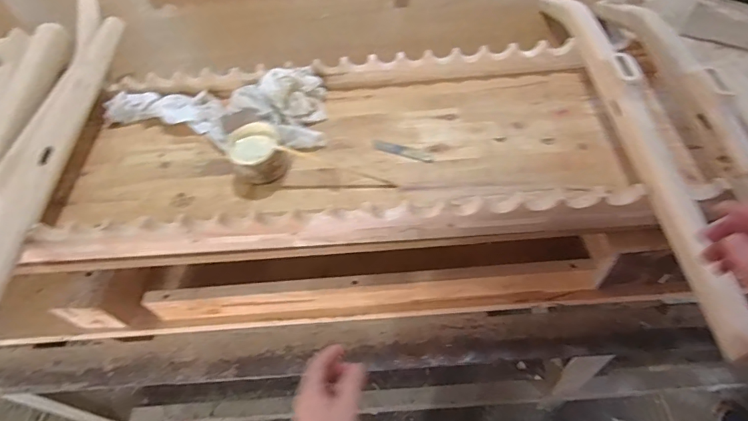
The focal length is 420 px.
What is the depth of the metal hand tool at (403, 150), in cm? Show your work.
Edges: (372, 143), (433, 159)
True size across the view ≈ 10.0 cm
Size in the image = √((433 − 372)² + (159 − 143)²) = 63 px
Depth = focal length × true size / size in the image = 420 × 10.0 / 63 = 66.7 cm
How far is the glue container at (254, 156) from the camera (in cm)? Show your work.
Edges: (243, 125), (270, 183)
True size across the view ≈ 9.6 cm
Size in the image = √((270 − 243)² + (183 − 125)²) = 64 px
Depth = focal length × true size / size in the image = 420 × 9.6 / 64 = 63.0 cm
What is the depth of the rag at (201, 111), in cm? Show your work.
Edges: (104, 111), (325, 108)
True size across the view ≈ 37.4 cm
Size in the image = √((325 − 104)² + (111 − 108)²) = 221 px
Depth = focal length × true size / size in the image = 420 × 37.4 / 221 = 71.1 cm
